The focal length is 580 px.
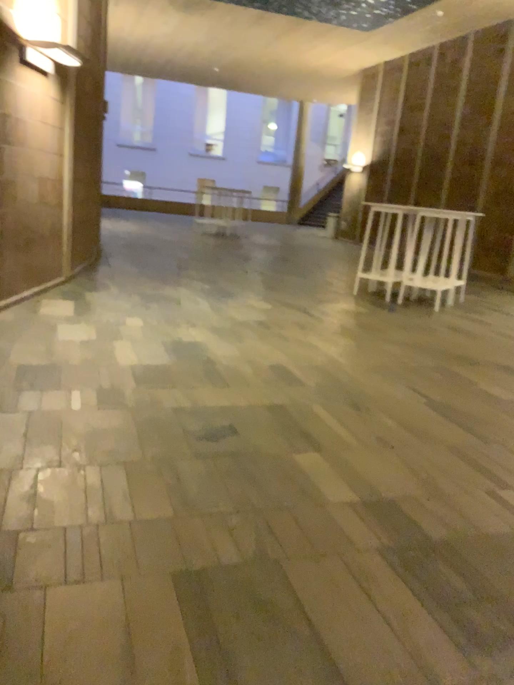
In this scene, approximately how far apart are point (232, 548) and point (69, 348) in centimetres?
240

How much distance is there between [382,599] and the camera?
5.89 ft

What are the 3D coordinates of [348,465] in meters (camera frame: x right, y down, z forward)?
(0.43, 0.61, 2.69)

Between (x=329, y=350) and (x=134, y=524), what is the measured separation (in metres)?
2.81

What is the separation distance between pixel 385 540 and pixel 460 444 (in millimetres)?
1149

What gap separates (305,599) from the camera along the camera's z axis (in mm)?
1762

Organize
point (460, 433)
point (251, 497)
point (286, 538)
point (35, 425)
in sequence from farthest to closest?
point (460, 433) → point (35, 425) → point (251, 497) → point (286, 538)

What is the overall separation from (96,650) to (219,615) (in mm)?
349

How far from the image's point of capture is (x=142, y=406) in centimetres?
310

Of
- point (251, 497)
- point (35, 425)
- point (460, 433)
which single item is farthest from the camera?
point (460, 433)

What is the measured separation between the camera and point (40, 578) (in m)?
1.73

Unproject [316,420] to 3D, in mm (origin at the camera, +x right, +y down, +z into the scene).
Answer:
(333, 474, 3199)

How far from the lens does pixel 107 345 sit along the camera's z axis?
13.4 ft

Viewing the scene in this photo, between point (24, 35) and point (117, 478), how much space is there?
13.7 ft

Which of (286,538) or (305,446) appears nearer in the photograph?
(286,538)

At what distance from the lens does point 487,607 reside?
5.94 feet

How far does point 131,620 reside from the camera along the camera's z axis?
1.60 metres

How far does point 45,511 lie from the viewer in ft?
6.82

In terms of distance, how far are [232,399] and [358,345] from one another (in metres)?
1.83

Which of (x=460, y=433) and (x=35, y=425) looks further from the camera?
(x=460, y=433)

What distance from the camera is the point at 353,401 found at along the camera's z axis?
356cm

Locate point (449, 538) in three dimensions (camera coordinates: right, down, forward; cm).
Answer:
(73, 77, 218)
